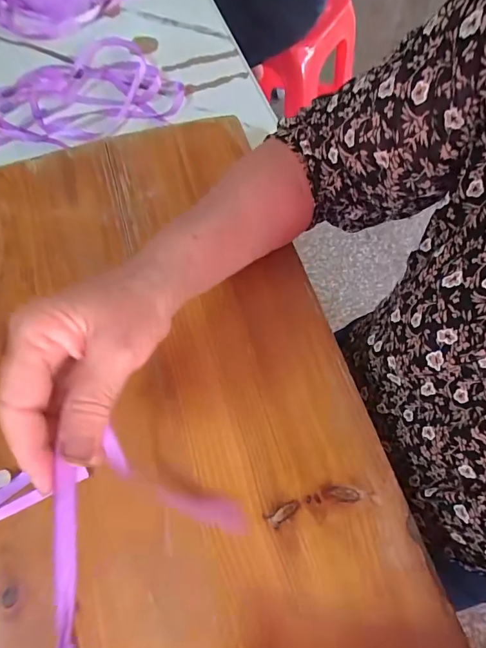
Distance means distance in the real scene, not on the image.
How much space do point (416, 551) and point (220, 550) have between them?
0.450 ft

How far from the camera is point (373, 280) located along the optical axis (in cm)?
123.6

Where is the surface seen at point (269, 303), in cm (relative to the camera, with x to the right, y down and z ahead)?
(2.4, -1.5, 33.8)

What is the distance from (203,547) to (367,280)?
110.3 cm

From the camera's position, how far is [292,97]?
129.9 centimetres

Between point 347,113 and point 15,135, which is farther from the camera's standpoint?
point 15,135

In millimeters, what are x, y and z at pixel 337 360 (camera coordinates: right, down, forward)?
(81, 33, 329)

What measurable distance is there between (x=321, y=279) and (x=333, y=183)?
0.949m

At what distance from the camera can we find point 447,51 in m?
0.226

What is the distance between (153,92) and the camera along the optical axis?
532mm

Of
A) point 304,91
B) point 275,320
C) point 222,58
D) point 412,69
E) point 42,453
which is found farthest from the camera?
point 304,91

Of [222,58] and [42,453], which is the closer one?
[42,453]

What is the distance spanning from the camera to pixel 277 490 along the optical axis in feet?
0.901

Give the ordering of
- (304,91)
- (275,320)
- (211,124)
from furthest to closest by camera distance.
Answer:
1. (304,91)
2. (211,124)
3. (275,320)

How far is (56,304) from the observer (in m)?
0.194

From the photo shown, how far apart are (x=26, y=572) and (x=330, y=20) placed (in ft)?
4.088

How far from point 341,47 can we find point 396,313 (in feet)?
3.748

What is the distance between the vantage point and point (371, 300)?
121.1 centimetres

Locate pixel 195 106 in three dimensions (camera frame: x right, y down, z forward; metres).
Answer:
(-0.058, -0.271, 0.526)

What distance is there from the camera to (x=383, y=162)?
281 mm

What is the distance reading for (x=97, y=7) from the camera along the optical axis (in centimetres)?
61.8

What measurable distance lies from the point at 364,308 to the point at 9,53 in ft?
3.221
